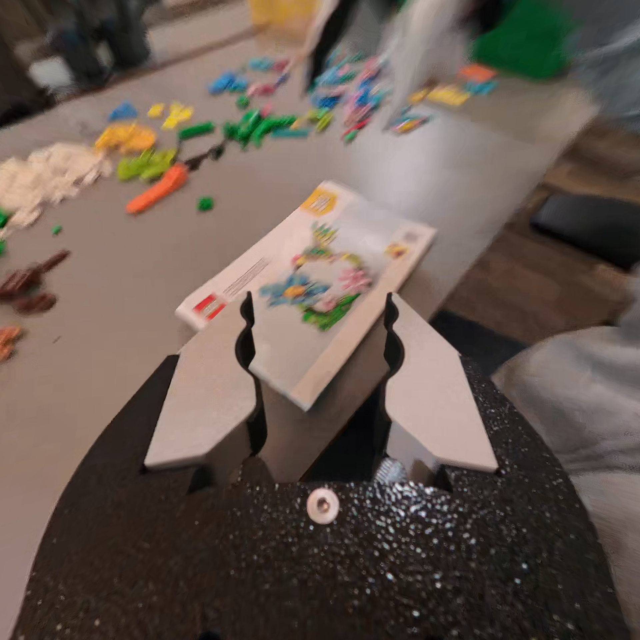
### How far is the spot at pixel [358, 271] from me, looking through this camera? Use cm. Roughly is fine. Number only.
23

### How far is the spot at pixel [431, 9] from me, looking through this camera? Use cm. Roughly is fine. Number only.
13

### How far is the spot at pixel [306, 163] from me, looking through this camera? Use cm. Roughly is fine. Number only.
31

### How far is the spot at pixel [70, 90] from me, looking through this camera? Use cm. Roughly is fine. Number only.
41

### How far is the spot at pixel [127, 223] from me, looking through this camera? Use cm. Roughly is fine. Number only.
27

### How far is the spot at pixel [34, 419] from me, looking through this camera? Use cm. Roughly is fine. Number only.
18

